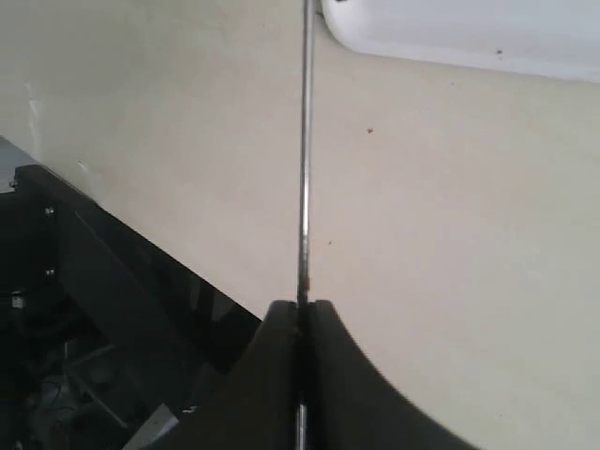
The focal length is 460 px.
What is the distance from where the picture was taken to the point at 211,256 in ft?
1.212

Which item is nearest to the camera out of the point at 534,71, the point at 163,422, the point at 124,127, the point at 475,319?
the point at 534,71

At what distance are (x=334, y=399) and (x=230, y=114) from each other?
0.274m

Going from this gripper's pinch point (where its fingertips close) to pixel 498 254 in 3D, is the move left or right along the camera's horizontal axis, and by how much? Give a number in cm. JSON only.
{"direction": "right", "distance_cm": 9.9}

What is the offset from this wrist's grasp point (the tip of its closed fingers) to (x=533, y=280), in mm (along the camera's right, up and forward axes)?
(113, -3, 107)

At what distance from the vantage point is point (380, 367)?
0.960 ft

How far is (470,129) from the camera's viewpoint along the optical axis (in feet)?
0.755

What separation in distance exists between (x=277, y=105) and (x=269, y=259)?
0.109 meters

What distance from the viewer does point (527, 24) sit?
205mm

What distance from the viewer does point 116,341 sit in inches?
20.24

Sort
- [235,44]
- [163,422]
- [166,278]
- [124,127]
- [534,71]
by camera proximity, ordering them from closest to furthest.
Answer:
[534,71], [235,44], [124,127], [166,278], [163,422]

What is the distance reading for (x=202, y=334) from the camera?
47.9 cm

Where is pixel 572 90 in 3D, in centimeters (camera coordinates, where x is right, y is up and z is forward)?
(11.8, 5.0, 20.2)

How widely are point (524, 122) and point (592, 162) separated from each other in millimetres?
33

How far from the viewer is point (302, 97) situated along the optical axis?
0.936 feet

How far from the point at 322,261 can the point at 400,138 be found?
9.7 centimetres

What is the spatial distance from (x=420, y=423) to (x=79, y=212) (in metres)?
0.439

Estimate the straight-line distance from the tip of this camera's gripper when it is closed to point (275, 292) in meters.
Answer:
0.217

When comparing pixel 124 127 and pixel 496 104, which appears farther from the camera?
pixel 124 127

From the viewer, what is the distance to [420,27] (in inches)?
9.15

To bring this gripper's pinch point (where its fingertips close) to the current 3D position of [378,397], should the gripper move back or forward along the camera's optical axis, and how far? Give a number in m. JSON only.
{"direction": "back", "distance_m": 0.046}

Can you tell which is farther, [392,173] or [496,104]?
[392,173]

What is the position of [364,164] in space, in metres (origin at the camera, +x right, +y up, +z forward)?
(0.038, 0.024, 0.269)

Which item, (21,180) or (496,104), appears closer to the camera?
(496,104)

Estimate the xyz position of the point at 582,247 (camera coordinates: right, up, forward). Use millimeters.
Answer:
(129, -19, 212)

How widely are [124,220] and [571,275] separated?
0.362 metres

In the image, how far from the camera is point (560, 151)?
0.686 feet
